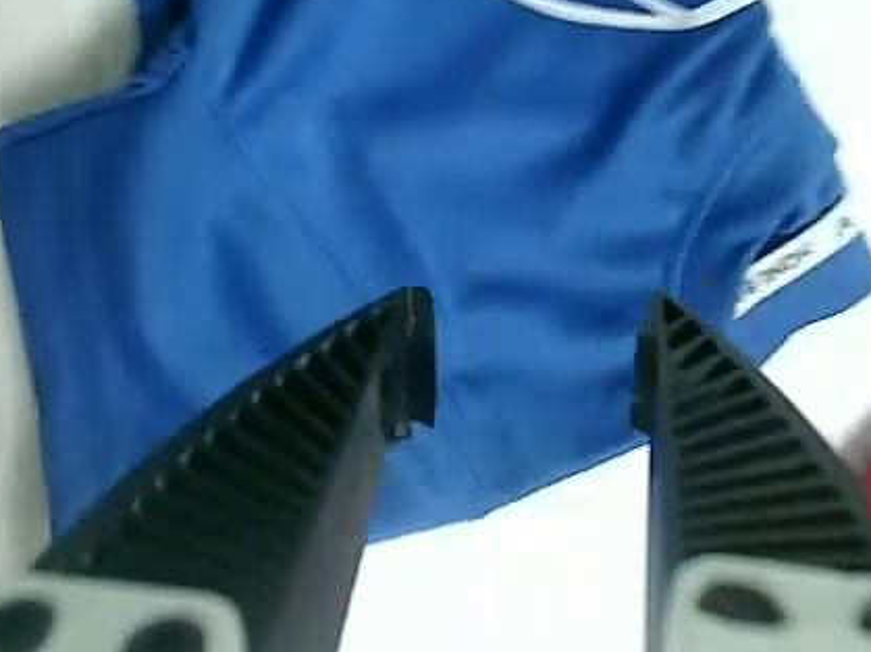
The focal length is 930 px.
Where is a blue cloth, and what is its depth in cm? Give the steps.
Location: (460, 57)
Edge pixels: (41, 115), (808, 104)
Apparent size = √((808 - 41)² + (115 - 104)²) = 767 px
Real size ≈ 18.4 cm
Depth = focal length · real size / apparent size = 930 · 18.4 / 767 = 22.3 cm
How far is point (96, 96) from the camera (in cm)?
21.0
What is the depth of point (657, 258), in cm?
23.9
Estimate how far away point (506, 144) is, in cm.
22.4
